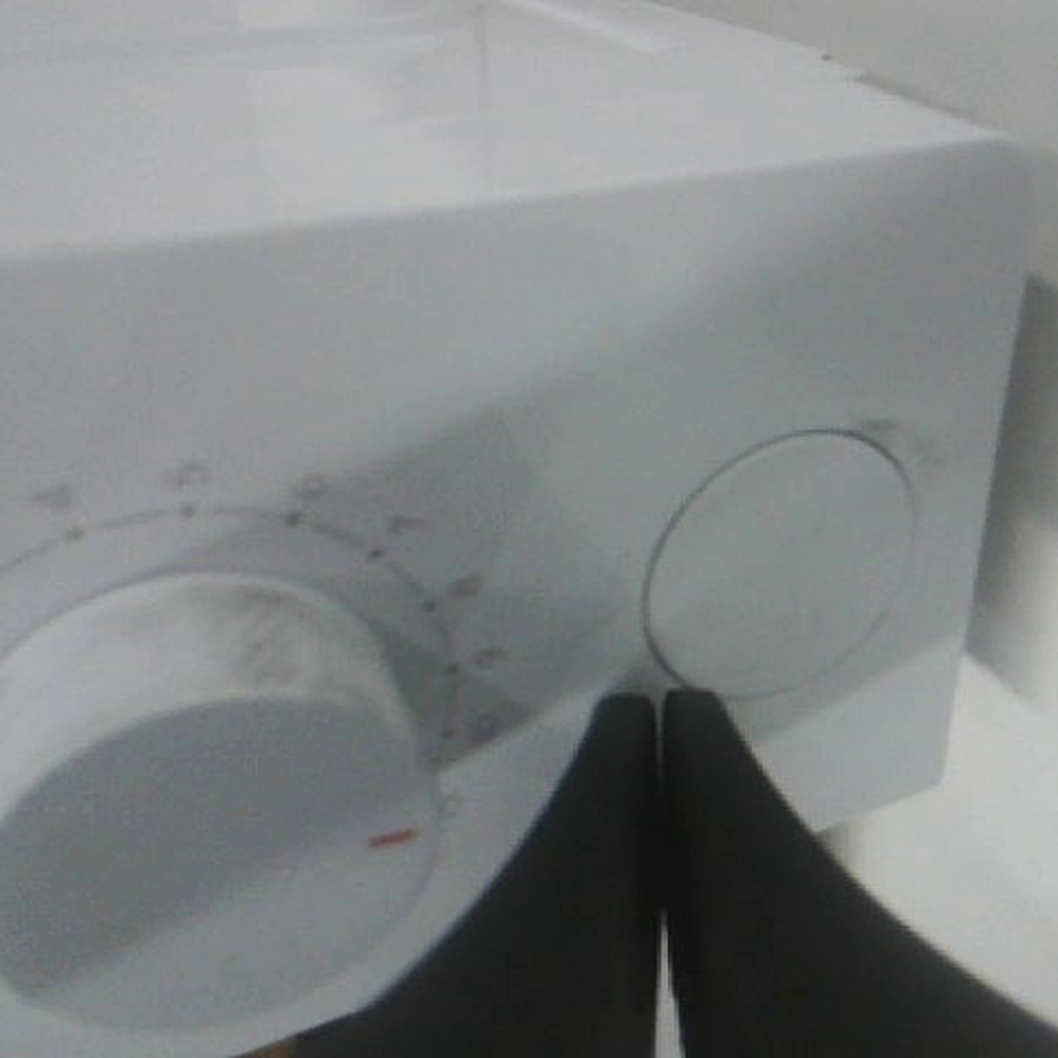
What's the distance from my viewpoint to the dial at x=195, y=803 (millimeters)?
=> 84 millimeters.
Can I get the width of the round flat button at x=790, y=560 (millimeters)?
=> 34 millimeters.
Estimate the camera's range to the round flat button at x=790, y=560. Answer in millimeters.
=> 122 millimeters.
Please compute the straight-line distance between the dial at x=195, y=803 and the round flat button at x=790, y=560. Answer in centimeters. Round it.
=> 7 centimeters.
